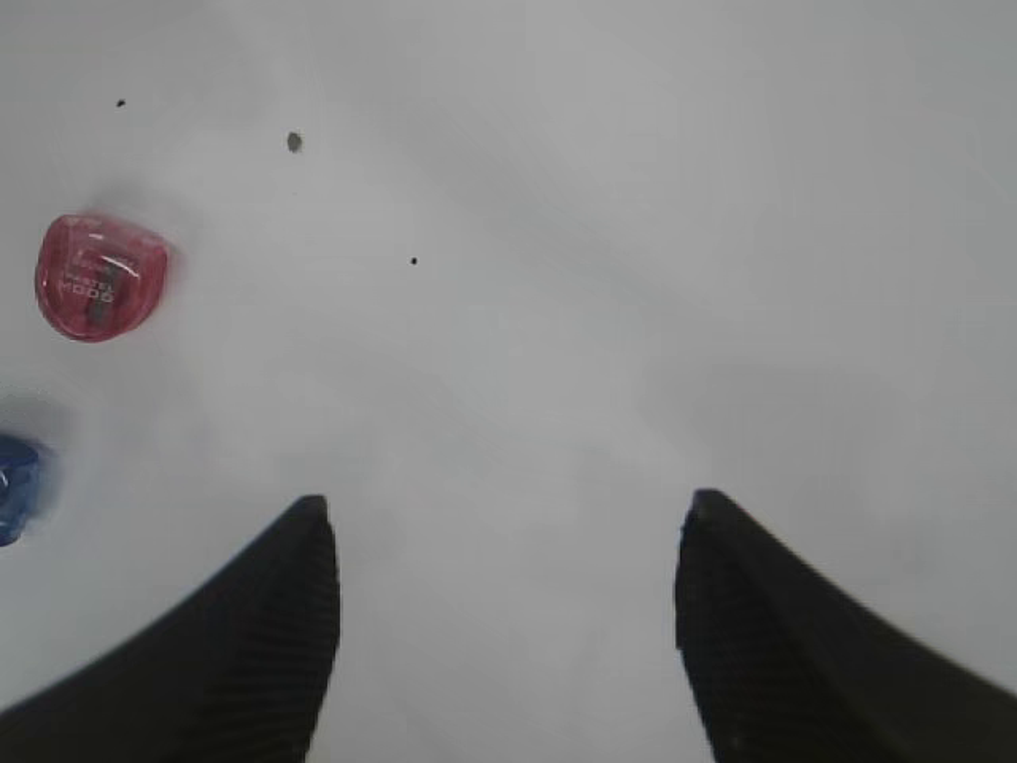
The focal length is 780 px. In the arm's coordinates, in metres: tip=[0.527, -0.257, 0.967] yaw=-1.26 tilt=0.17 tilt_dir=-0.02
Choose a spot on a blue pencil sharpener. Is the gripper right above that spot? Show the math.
Blue pencil sharpener: at (19, 460)
Where the gripper would land: (469, 292)
Gap right in the picture ≈ -0.158 m
Gap up in the picture ≈ -0.055 m
Picture right, in the arm's axes = (cos(yaw), sin(yaw)) = (cos(-1.26), sin(-1.26)) = (0.306, -0.952)
Picture up, in the arm's axes = (-sin(yaw), cos(yaw)) = (0.952, 0.306)
Move = gap right × picture right + gap up × picture up = -0.158 × (0.306, -0.952) + (-0.055) × (0.952, 0.306) = (-0.101, 0.134) m
New position = tip + move = (0.527, -0.257) + (-0.101, 0.134) = (0.426, -0.123) m
Distance to move = √((-0.101)² + 0.134²) = 0.168 m
Lined up (within 0.02 m)? 0.168 ≥ 0.02, so no
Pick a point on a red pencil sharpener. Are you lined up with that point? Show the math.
Red pencil sharpener: at (100, 274)
Where the gripper would land: (469, 292)
Gap right in the picture ≈ -0.123 m
Gap up in the picture ≈ 0.011 m
Picture right, in the arm's axes = (cos(yaw), sin(yaw)) = (cos(-1.26), sin(-1.26)) = (0.306, -0.952)
Picture up, in the arm's axes = (-sin(yaw), cos(yaw)) = (0.952, 0.306)
Move = gap right × picture right + gap up × picture up = -0.123 × (0.306, -0.952) + 0.011 × (0.952, 0.306) = (-0.027, 0.120) m
New position = tip + move = (0.527, -0.257) + (-0.027, 0.120) = (0.500, -0.137) m
Distance to move = √((-0.027)² + 0.120²) = 0.123 m
Lined up (within 0.02 m)? 0.123 ≥ 0.02, so no
